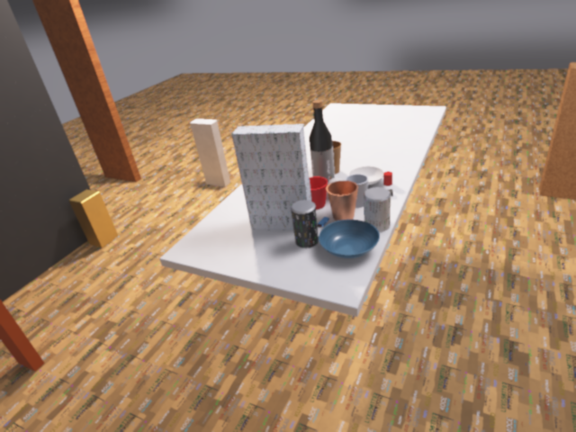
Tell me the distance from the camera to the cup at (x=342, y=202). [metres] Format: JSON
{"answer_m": 1.14}
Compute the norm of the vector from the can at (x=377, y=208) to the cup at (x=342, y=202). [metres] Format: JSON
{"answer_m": 0.11}
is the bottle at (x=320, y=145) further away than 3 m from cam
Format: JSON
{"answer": false}
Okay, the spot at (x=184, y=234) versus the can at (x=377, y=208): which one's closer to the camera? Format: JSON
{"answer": "can at (x=377, y=208)"}
